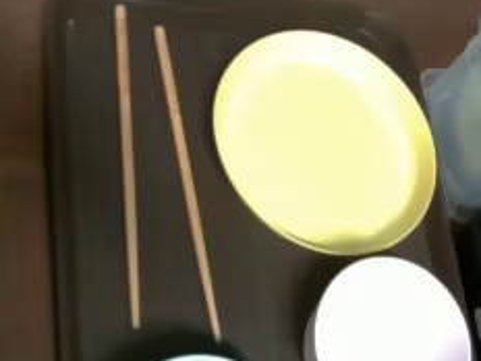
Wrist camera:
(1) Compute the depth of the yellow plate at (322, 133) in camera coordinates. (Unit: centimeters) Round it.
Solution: 53
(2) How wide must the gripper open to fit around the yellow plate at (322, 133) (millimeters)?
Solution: 185
